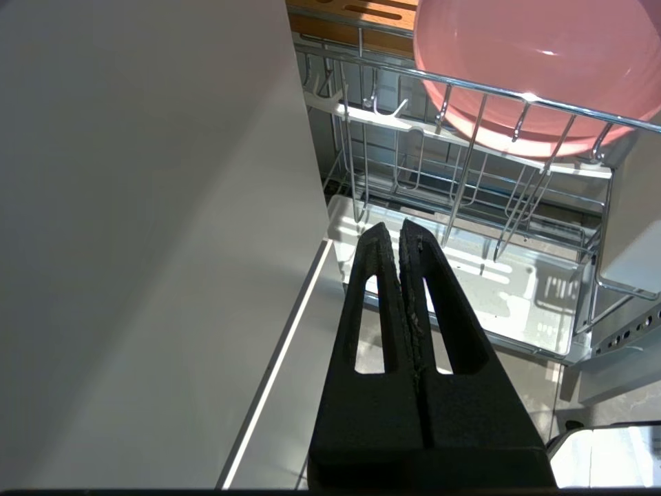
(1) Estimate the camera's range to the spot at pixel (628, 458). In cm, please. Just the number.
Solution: 49.3
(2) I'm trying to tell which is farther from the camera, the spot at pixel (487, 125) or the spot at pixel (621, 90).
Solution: spot at pixel (487, 125)
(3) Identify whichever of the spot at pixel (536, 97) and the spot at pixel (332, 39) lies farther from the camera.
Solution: spot at pixel (332, 39)
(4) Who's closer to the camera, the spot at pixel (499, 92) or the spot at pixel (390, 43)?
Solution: spot at pixel (499, 92)
